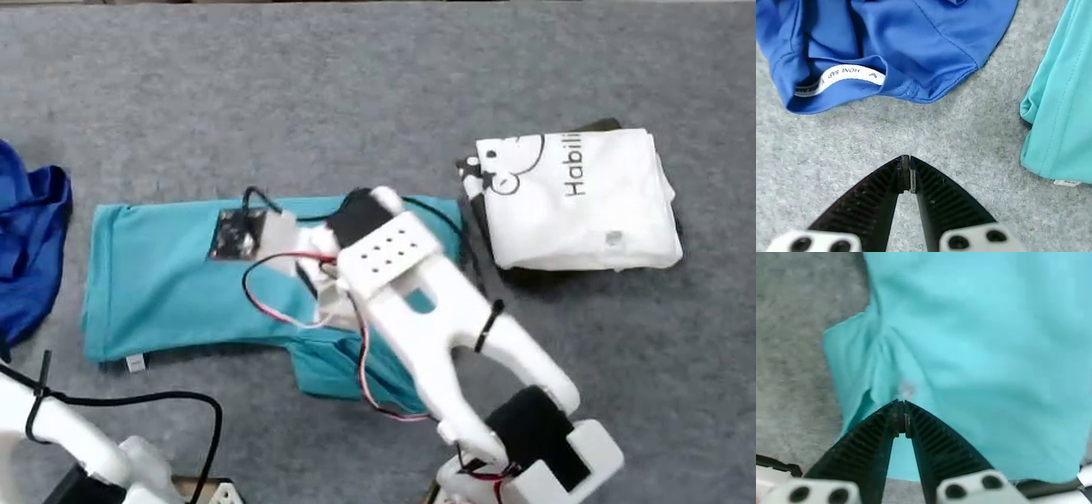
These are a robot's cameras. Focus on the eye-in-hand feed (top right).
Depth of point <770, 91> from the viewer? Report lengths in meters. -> 0.193
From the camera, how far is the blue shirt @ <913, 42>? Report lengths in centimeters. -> 15.6
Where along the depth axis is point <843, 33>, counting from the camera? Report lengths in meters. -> 0.151
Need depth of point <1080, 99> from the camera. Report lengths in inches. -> 5.4
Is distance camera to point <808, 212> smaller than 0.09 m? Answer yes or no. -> No.
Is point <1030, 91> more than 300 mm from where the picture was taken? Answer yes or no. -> No.
